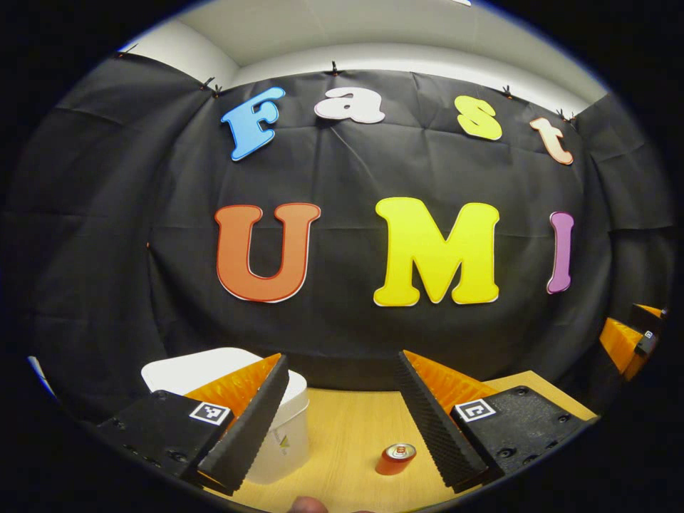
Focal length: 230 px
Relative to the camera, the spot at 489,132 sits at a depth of 0.54 m.
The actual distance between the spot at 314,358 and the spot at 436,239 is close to 0.47 m.
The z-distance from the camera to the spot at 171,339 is 0.56 m.
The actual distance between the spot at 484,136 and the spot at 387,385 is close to 0.93 m.
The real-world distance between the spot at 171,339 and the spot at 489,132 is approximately 1.33 m.
